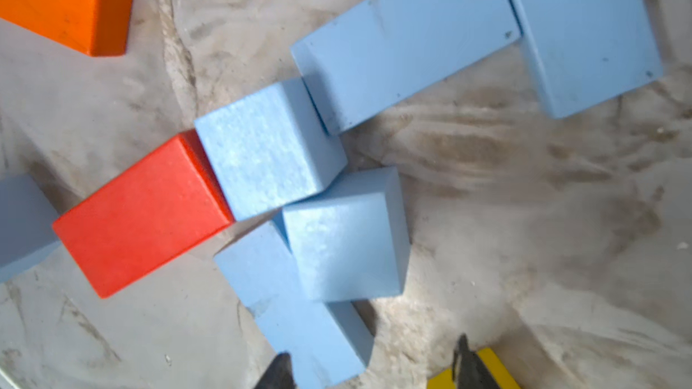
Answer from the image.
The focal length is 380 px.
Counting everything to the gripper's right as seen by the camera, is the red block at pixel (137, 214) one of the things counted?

no

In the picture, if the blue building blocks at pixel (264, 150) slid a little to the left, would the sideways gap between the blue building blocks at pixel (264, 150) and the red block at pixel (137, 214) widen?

no

